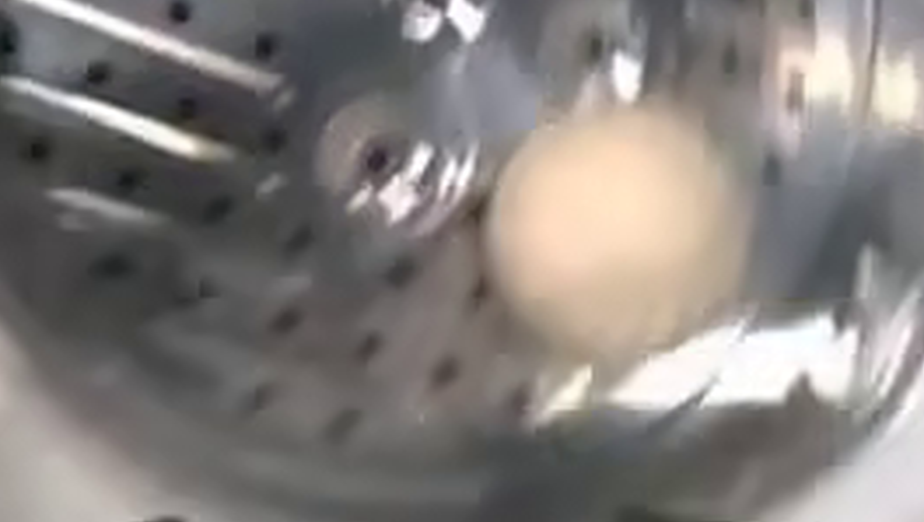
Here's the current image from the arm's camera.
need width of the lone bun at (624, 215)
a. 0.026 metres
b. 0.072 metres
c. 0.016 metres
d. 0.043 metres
b
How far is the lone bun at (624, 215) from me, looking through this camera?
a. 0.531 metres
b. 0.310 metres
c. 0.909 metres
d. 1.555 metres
b
